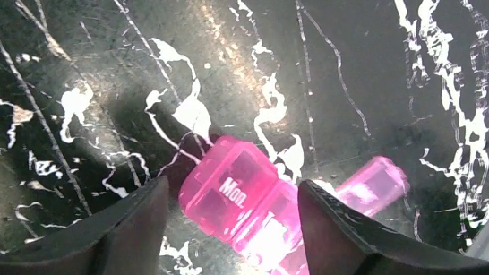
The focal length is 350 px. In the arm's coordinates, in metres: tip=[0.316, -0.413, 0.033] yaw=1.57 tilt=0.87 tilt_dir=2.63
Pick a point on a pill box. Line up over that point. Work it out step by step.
Pill box: at (239, 204)
Spot straight below the gripper: (231, 186)
Offset right in the image ≈ -0.002 m
Offset up in the image ≈ -0.005 m
Image right, in the arm's axes = (cos(yaw), sin(yaw)) = (cos(1.57), sin(1.57)) = (0.001, 1.000)
Image up, in the arm's axes = (-sin(yaw), cos(yaw)) = (-1.000, 0.001)
Move = offset right * image right + offset up * image up = -0.002 * (0.001, 1.000) + (-0.005) * (-1.000, 0.001) = (0.005, -0.002) m
Goal = tip + move = (0.316, -0.413) + (0.005, -0.002) = (0.321, -0.415) m
Distance to move = sqrt(0.005^2 + (-0.002)^2) = 0.005 m
Already lined up (within 0.02 m)? 0.005 < 0.02, so yes
